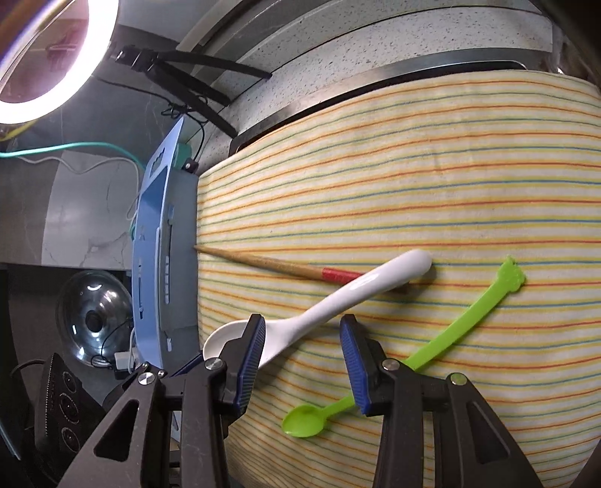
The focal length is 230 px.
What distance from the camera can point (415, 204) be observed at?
100 millimetres

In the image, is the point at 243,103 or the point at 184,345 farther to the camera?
the point at 243,103

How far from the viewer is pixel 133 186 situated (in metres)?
0.469

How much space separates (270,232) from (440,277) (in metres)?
0.114

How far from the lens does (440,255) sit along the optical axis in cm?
9.2

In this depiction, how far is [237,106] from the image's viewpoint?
28.6 cm

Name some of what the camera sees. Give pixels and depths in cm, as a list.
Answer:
- striped cloth [432, 180]: 9.4 cm
- chopstick [263, 263]: 16.0 cm
- green plastic spoon [432, 347]: 8.6 cm

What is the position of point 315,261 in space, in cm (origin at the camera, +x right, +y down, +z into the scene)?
(0.8, 0.0, 13.7)

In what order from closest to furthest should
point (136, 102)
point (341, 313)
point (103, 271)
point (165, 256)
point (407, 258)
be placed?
point (407, 258)
point (341, 313)
point (165, 256)
point (136, 102)
point (103, 271)

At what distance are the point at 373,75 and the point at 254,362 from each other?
0.231 meters

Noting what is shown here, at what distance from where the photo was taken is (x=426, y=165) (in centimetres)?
9.5

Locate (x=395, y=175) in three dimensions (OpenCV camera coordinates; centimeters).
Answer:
(4.8, -4.4, 10.6)

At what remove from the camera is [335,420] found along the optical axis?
0.392 ft

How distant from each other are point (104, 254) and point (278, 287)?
1.757ft

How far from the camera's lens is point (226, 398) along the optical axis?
0.065 m

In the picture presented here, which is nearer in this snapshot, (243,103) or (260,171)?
(260,171)

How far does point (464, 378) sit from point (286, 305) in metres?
0.113

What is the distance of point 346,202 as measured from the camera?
12.5 cm
